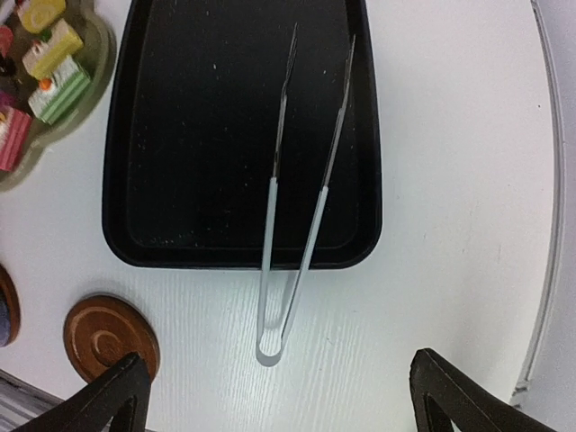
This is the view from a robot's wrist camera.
> 700 millimeters — is the point at column 499, row 65 closer than that to the camera?
(A) Yes (B) No
A
> What's the depth to the point at column 160, row 165?
(A) 553 millimeters (B) 127 millimeters (C) 265 millimeters (D) 1153 millimeters
C
> Quick one: depth of the point at column 459, row 302?
(A) 277 millimeters (B) 1263 millimeters (C) 129 millimeters (D) 591 millimeters
A
> For this image, determine the depth of the point at column 105, row 103.
(A) 265 millimeters (B) 1175 millimeters (C) 558 millimeters
A
> Measure the point at column 508, row 347 to the point at column 336, row 229, straight line.
(A) 123 millimeters (B) 267 millimeters
B
> Please compute the straight-line distance between the point at column 160, row 165 and the point at column 459, row 302.
(A) 558 millimeters (B) 325 millimeters
B
